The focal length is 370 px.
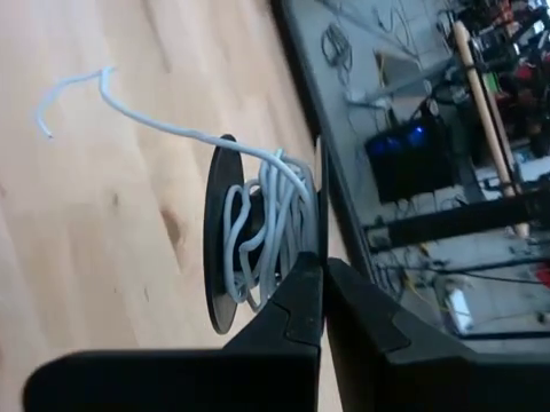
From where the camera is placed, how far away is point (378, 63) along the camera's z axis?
310.6 centimetres

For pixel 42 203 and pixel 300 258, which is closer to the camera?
pixel 300 258

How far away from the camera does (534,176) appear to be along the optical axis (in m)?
2.176

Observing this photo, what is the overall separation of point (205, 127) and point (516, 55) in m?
2.679

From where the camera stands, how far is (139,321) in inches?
8.83

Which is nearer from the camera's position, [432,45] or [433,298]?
[433,298]

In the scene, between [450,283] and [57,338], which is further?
[450,283]

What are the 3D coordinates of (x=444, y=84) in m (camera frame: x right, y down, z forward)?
(0.974, -0.702, 2.096)

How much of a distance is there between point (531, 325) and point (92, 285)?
116.88 inches

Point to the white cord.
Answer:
(141, 119)

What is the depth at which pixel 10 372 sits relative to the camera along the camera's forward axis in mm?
172

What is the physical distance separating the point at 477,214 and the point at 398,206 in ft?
1.833

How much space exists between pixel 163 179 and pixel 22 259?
101 millimetres

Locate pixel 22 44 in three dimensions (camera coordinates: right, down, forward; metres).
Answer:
(-0.142, -0.091, 0.212)

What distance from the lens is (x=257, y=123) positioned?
36.3 cm

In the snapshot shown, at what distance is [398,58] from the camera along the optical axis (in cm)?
355.0

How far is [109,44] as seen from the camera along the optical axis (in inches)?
10.08

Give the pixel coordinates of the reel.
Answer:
[258,235]

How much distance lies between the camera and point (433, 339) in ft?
0.200
